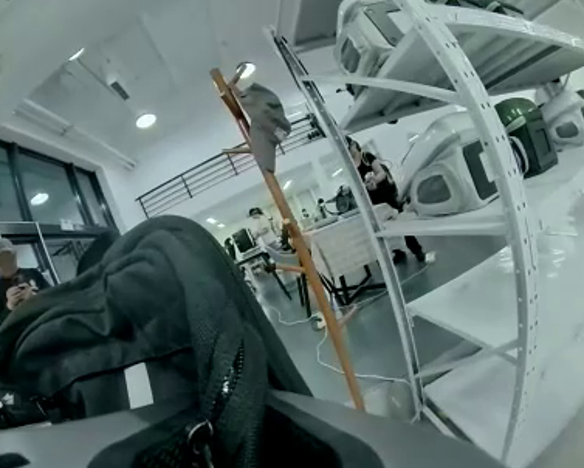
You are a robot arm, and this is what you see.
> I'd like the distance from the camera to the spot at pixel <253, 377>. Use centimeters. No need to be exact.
8cm
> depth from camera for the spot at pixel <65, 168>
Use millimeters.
3760mm
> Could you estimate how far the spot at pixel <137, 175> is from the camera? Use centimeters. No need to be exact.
555cm
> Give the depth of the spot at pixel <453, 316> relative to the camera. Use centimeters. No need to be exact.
76cm
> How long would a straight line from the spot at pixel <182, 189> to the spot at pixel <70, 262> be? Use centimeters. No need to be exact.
345cm
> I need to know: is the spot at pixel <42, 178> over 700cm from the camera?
No
